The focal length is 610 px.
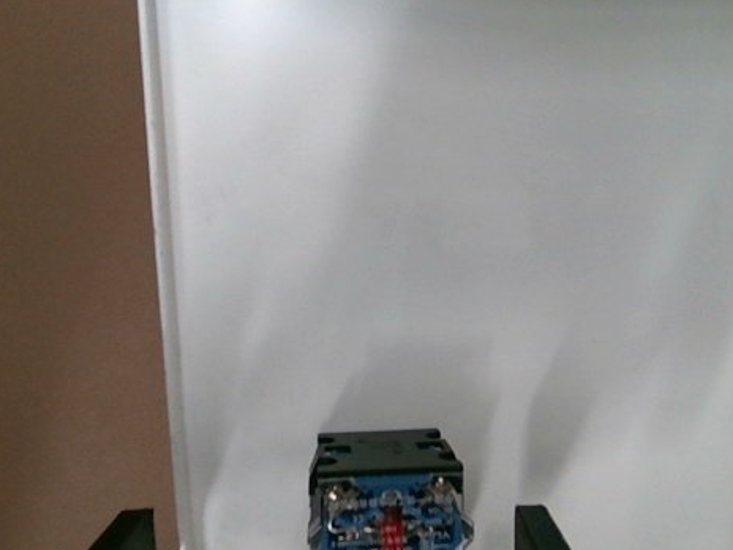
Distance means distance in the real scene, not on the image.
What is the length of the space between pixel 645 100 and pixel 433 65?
56 mm

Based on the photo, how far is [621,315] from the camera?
0.164 meters

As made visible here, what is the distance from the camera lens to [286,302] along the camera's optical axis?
0.514 feet

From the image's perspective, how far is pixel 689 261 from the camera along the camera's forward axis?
0.536ft

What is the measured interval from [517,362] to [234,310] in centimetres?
7.6

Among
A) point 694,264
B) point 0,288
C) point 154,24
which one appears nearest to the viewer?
point 154,24

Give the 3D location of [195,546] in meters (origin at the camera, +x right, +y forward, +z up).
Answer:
(-0.047, 0.164, -0.074)

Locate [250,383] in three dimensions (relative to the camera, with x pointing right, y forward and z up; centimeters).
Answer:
(-3.0, 15.8, -2.8)

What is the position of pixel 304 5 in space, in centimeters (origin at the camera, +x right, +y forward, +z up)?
(-1.5, 14.8, 6.4)

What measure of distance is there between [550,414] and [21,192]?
0.835 ft

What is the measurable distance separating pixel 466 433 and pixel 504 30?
0.105 metres

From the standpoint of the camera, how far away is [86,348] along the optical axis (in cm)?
29.7

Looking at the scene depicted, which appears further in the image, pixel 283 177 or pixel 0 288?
pixel 0 288

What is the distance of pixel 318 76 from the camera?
150 mm

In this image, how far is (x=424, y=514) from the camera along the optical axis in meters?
0.137

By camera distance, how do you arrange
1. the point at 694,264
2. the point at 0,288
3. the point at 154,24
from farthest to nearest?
1. the point at 0,288
2. the point at 694,264
3. the point at 154,24

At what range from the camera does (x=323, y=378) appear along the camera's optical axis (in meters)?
0.160

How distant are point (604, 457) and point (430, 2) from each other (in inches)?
5.11

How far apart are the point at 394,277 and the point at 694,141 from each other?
0.087m

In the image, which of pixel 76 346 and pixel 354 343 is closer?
pixel 354 343

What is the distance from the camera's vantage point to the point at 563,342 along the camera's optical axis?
16.4 cm

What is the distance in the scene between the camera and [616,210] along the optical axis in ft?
0.526
